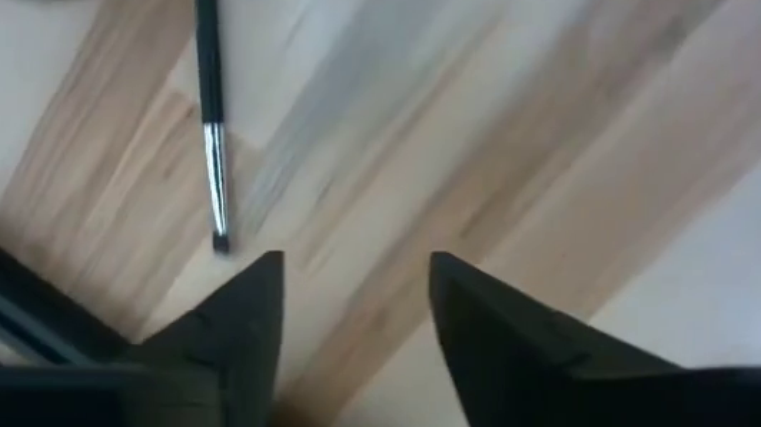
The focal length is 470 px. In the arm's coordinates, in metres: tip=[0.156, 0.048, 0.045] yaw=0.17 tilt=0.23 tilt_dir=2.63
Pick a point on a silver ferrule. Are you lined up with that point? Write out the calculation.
Silver ferrule: at (215, 132)
Where the gripper would land: (376, 214)
Gap right in the image ≈ -0.058 m
Gap up in the image ≈ 0.029 m
Image right, in the arm's axes = (cos(yaw), sin(yaw)) = (cos(0.17), sin(0.17)) = (0.986, 0.169)
Image up, in the arm's axes = (-sin(yaw), cos(yaw)) = (-0.169, 0.986)
Move = gap right * image right + gap up * image up = -0.058 * (0.986, 0.169) + 0.029 * (-0.169, 0.986) = (-0.062, 0.019) m
New position = tip + move = (0.156, 0.048) + (-0.062, 0.019) = (0.094, 0.067) m
Length of the move = sqrt((-0.062)^2 + 0.019^2) = 0.065 m
Lined up (within 0.02 m)? 0.065 >= 0.02, so no
